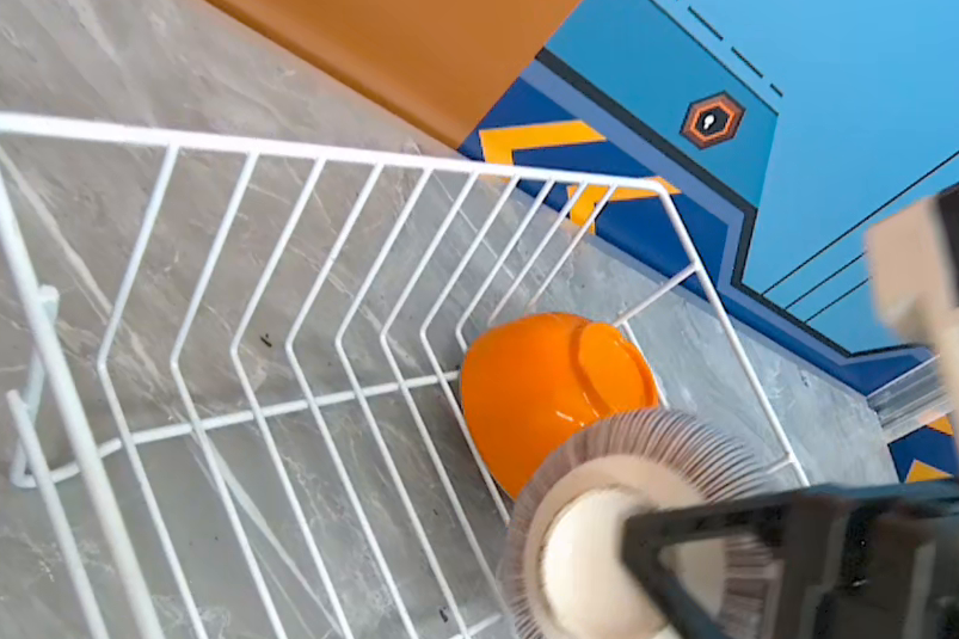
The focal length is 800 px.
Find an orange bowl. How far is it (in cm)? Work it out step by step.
Pixel: (551, 370)
Endpoints: (470, 432), (625, 335)
Apparent size = sqrt((625 - 470)^2 + (432 - 335)^2) = 183 px
Physical size ≈ 9.3 cm
Depth = focal length * physical size / apparent size = 800 * 9.3 / 183 = 40.7 cm
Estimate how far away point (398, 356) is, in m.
0.422
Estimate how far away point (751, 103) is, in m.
0.575
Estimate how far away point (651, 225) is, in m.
0.656
